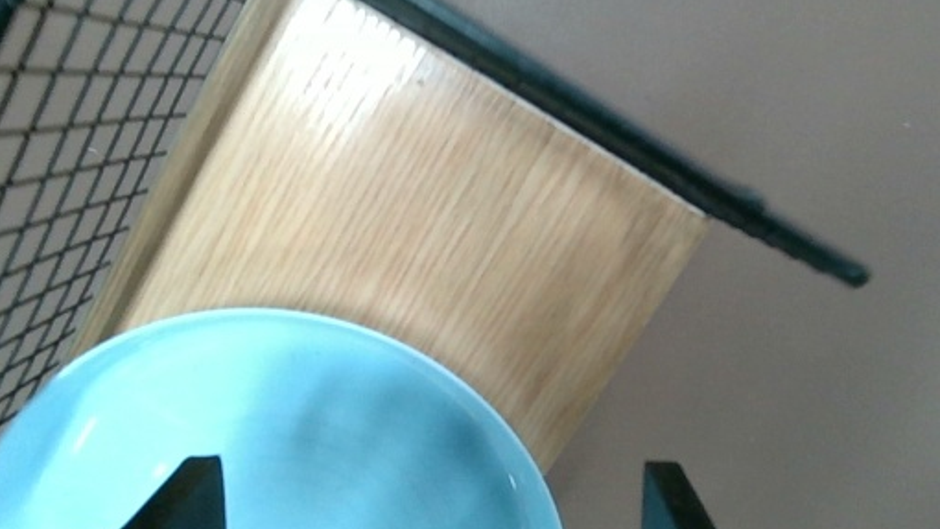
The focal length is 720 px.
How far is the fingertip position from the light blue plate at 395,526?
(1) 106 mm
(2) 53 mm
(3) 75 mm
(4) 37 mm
(3) 75 mm
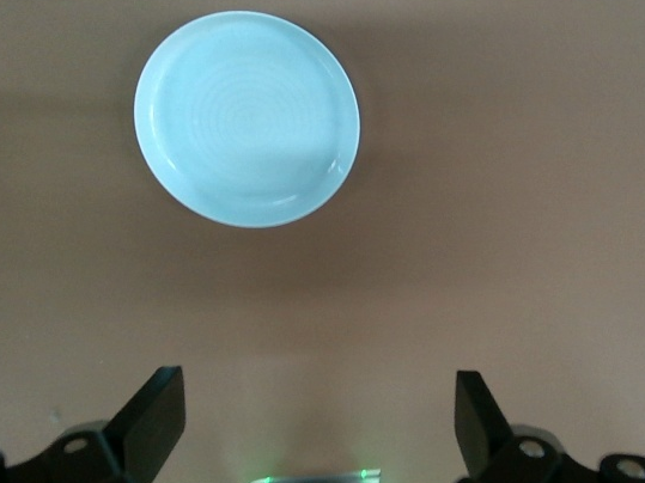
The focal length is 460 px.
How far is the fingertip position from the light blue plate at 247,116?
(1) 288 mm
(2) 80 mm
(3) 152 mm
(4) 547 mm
(1) 288 mm
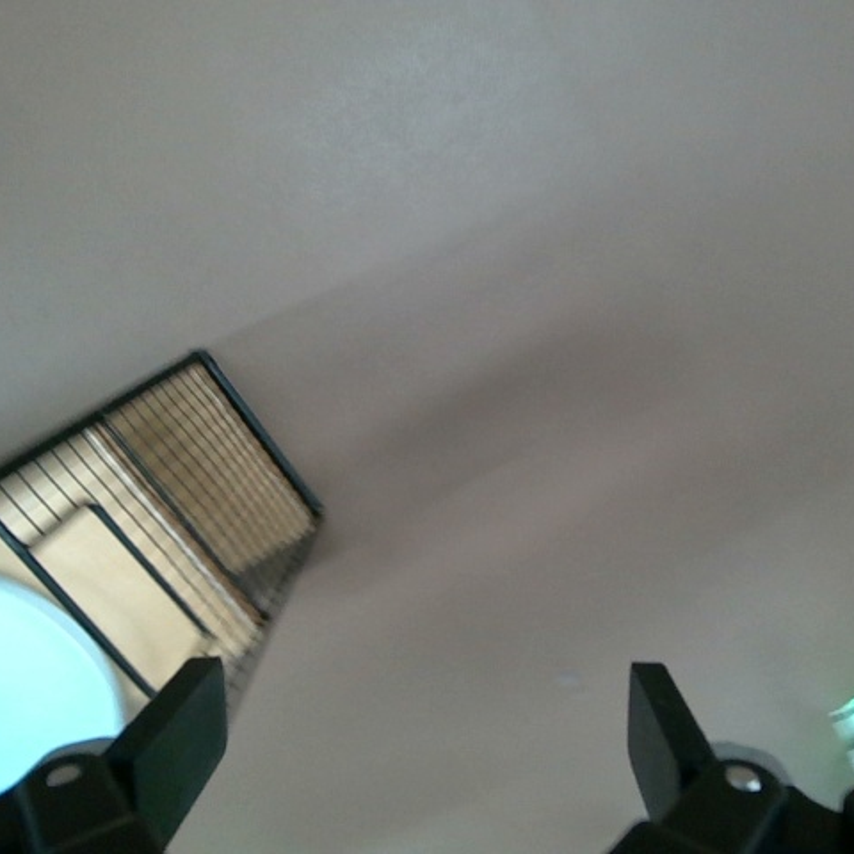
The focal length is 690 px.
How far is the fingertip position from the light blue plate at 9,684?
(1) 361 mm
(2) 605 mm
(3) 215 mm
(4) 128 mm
(1) 361 mm
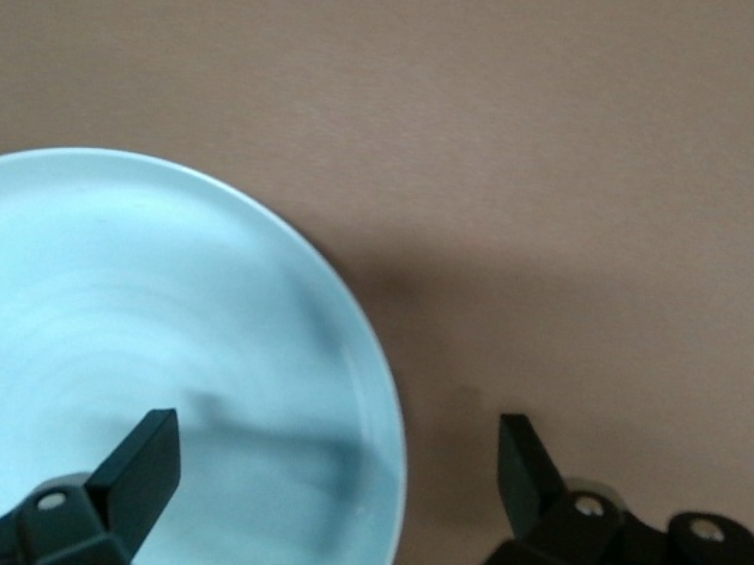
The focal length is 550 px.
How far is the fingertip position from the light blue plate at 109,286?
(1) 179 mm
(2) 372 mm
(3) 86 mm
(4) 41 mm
(3) 86 mm
